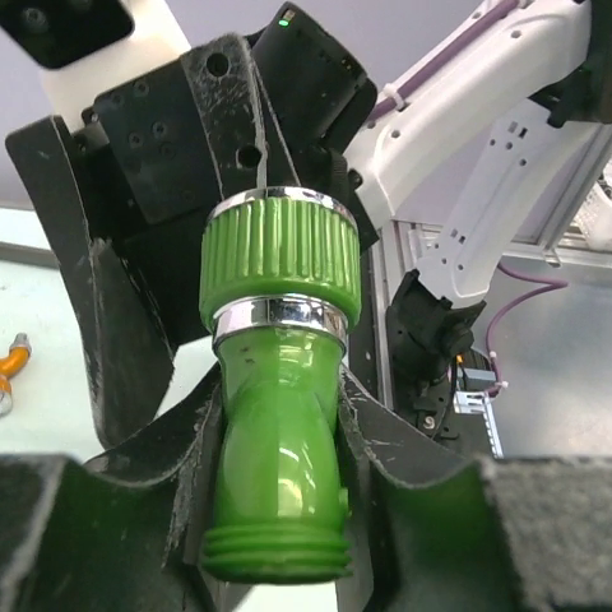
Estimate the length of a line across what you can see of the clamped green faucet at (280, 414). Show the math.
Physical span ≈ 7.8 cm
Edges: (280, 188), (280, 583)
Span in pixels = 583 - 188 = 395 px
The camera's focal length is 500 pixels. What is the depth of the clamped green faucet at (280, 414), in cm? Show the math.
Depth = focal length × physical span / span in pixels = 500 × 7.8 / 395 = 9.9 cm
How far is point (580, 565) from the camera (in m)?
0.030
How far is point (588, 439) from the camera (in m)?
0.578
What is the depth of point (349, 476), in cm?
8.8
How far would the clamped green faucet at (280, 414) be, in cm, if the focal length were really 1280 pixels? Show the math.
Depth = focal length × physical span / span in pixels = 1280 × 7.8 / 395 = 25.3 cm
